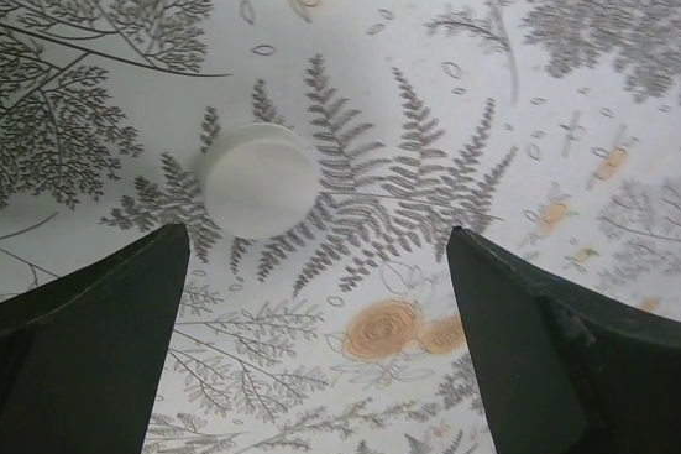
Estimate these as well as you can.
Input: Planning a pinch grasp: is the round white cap at (260,176) narrower than the 7.7 centimeters finger gap? Reply YES or NO.
Output: YES
Input: The round white cap at (260,176) — depth, in centimeters? Number only.
Output: 16.7
